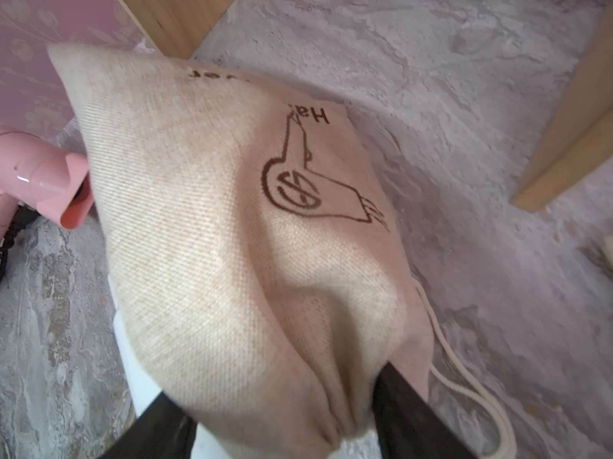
Operator: How much extra depth does pixel (506, 290) have over the beige pouch at pixel (232, 238), in centimetres? A rough figure will do.
Robot: 10 cm
Operator: Can you tell how far pixel (532, 356) is from the camera, in centimetres? A rough figure will do.
Robot: 16 cm
Operator: What's the distance from my viewpoint to pixel (161, 119), in centimetres? A rough figure will do.
Robot: 9 cm
